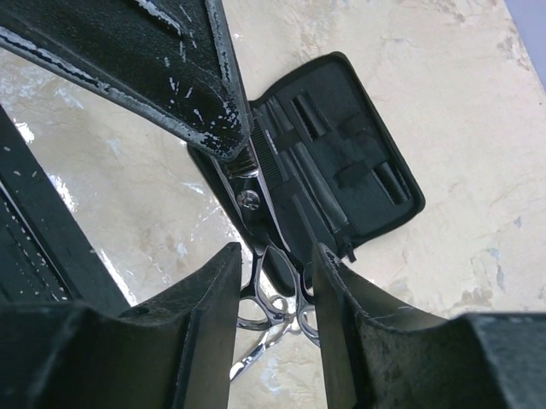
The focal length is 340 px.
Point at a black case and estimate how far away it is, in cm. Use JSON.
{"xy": [342, 185], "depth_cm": 40.4}
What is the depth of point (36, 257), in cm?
31.8
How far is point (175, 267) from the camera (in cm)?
35.9
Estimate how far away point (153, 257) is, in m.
0.353
